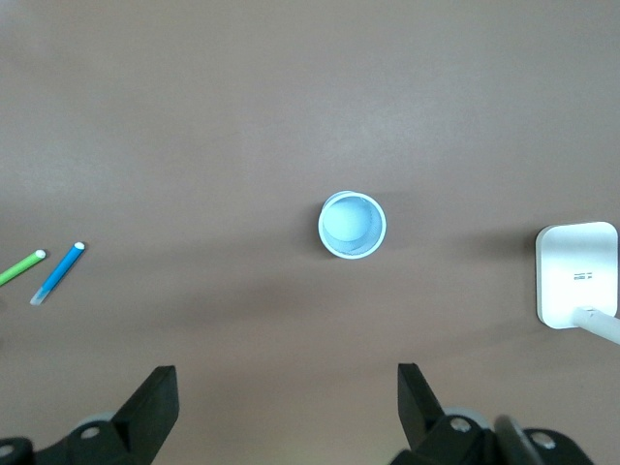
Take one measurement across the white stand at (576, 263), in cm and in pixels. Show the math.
Physical size ≈ 15.7 cm
Endpoints: (576, 225), (578, 326)
Size in pixels = √((578 − 576)² + (326 − 225)²) = 101 px
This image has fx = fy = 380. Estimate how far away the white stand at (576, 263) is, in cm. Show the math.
Depth = focal length × physical size ÷ size in pixels = 380 × 15.7 ÷ 101 = 59.1 cm
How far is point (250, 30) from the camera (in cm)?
55.9
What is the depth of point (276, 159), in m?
0.585
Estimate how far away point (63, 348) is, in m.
0.635
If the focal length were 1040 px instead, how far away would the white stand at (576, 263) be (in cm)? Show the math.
Depth = focal length × physical size ÷ size in pixels = 1040 × 15.7 ÷ 101 = 161.7 cm
